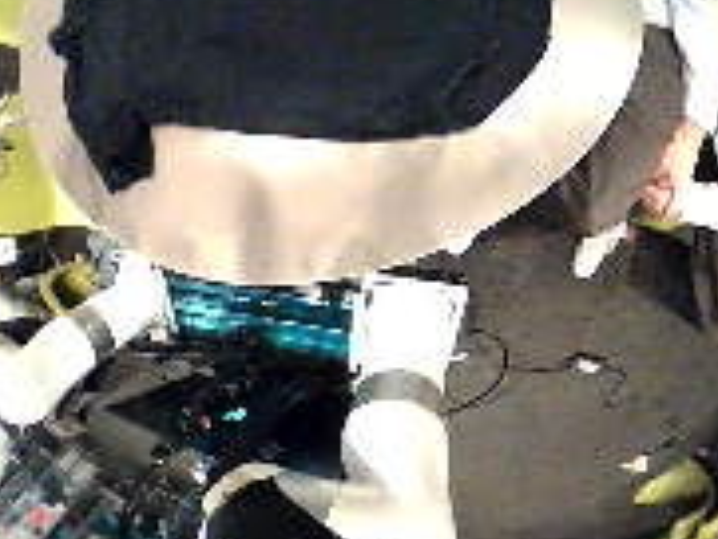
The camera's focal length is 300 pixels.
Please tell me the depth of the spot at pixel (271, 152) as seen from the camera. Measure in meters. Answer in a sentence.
The camera sees the spot at pixel (271, 152) at a depth of 0.289 meters.
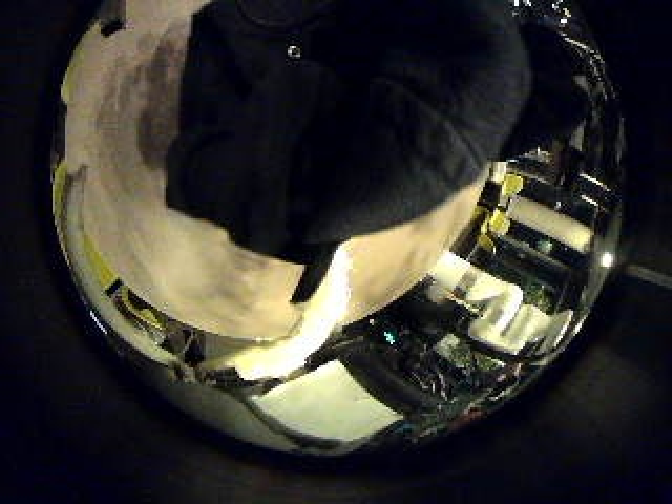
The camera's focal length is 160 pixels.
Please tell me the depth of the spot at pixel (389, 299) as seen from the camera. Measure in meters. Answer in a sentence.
The camera sees the spot at pixel (389, 299) at a depth of 0.237 meters.
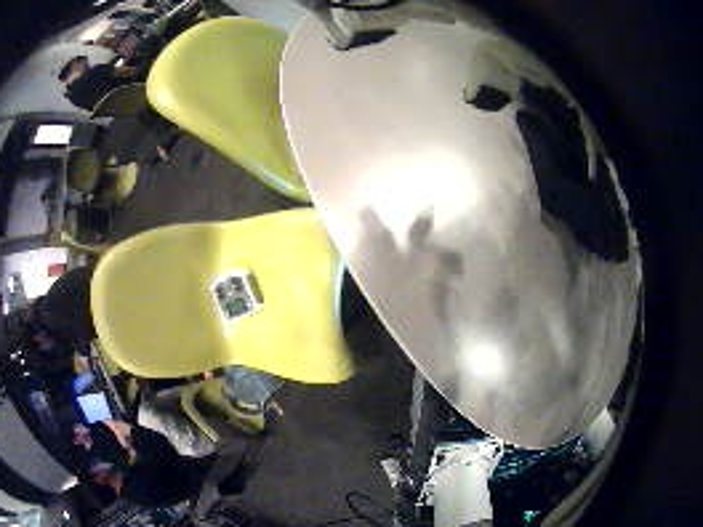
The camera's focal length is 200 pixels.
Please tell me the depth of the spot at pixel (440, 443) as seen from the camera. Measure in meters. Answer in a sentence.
The camera sees the spot at pixel (440, 443) at a depth of 0.226 meters.
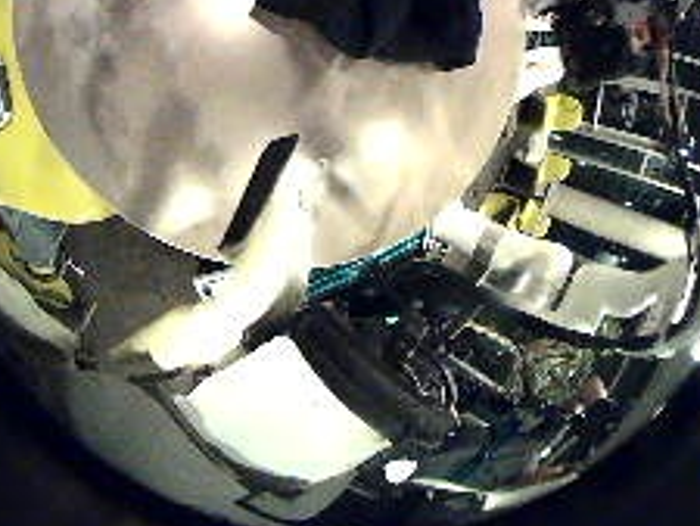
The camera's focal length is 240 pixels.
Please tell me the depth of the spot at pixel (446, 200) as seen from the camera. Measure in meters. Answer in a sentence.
The camera sees the spot at pixel (446, 200) at a depth of 0.428 meters.
